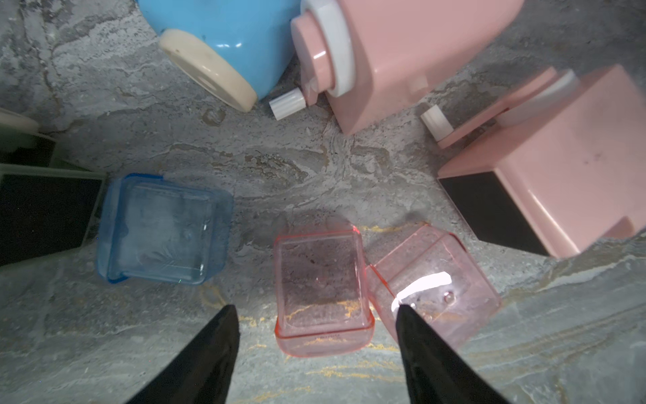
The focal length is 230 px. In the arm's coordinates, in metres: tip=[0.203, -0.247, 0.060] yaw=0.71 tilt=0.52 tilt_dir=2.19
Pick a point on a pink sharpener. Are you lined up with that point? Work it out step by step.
Pink sharpener: pixel (545, 167)
Where the gripper would land: (314, 278)
Offset right in the image ≈ 0.097 m
Offset up in the image ≈ 0.059 m
Image right, in the arm's axes = (cos(yaw), sin(yaw)) = (cos(0.71), sin(0.71)) = (0.758, 0.652)
Image up, in the arm's axes = (-sin(yaw), cos(yaw)) = (-0.652, 0.758)
Move = offset right * image right + offset up * image up = 0.097 * (0.758, 0.652) + 0.059 * (-0.652, 0.758) = (0.035, 0.108) m
Goal = tip + move = (0.203, -0.247) + (0.035, 0.108) = (0.238, -0.139) m
Distance to move = sqrt(0.035^2 + 0.108^2) = 0.114 m
Lined up (within 0.02 m)? 0.114 >= 0.02, so no
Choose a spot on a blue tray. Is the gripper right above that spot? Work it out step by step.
Blue tray: pixel (160, 227)
Where the gripper would land: (314, 278)
Offset right in the image ≈ -0.082 m
Offset up in the image ≈ 0.034 m
Image right, in the arm's axes = (cos(yaw), sin(yaw)) = (cos(0.71), sin(0.71)) = (0.758, 0.652)
Image up, in the arm's axes = (-sin(yaw), cos(yaw)) = (-0.652, 0.758)
Move = offset right * image right + offset up * image up = -0.082 * (0.758, 0.652) + 0.034 * (-0.652, 0.758) = (-0.084, -0.028) m
Goal = tip + move = (0.203, -0.247) + (-0.084, -0.028) = (0.119, -0.275) m
Distance to move = sqrt((-0.084)^2 + (-0.028)^2) = 0.089 m
Lined up (within 0.02 m)? 0.089 >= 0.02, so no
